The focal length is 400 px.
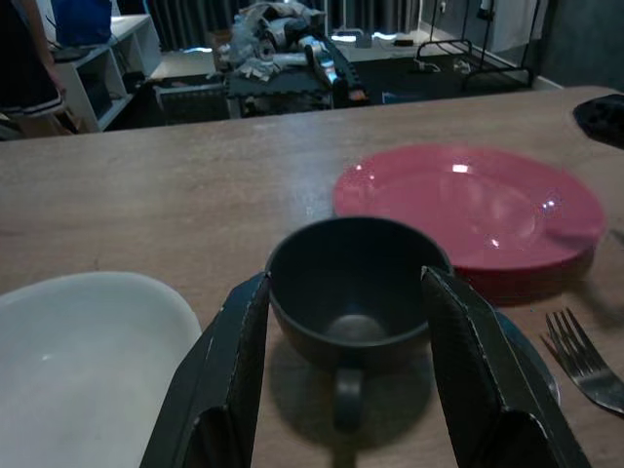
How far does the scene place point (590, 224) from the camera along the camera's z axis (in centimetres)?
29.4

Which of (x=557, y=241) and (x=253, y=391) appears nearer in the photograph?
(x=253, y=391)

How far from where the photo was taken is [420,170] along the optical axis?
1.264ft

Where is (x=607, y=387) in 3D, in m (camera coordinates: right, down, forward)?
(0.141, 0.073, 0.196)

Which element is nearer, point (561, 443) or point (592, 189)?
point (561, 443)

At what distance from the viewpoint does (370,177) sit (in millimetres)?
375

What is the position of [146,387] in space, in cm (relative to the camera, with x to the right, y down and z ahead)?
(-8.8, 7.8, 20.8)

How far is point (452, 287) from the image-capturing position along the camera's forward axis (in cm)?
9.2

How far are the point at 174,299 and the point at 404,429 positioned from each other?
13.7cm

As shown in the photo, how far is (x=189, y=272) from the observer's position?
28.9 centimetres

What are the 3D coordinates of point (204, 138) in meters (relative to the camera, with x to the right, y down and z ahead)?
(-0.139, -0.120, 0.494)

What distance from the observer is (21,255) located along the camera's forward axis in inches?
12.64

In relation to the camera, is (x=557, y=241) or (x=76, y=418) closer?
(x=76, y=418)

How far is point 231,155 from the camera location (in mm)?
453

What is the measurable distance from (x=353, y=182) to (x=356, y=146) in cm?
9.6

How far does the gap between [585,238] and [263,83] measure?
1.547 metres

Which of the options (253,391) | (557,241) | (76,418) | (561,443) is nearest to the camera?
(561,443)

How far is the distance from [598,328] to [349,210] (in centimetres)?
18.5

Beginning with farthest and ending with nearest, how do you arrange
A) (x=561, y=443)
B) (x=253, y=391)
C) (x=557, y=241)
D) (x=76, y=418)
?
(x=557, y=241) > (x=76, y=418) > (x=253, y=391) > (x=561, y=443)

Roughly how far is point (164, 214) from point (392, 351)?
0.267 meters

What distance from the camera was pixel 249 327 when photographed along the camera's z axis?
0.266 ft

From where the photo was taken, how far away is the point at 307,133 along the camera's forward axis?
0.491 m
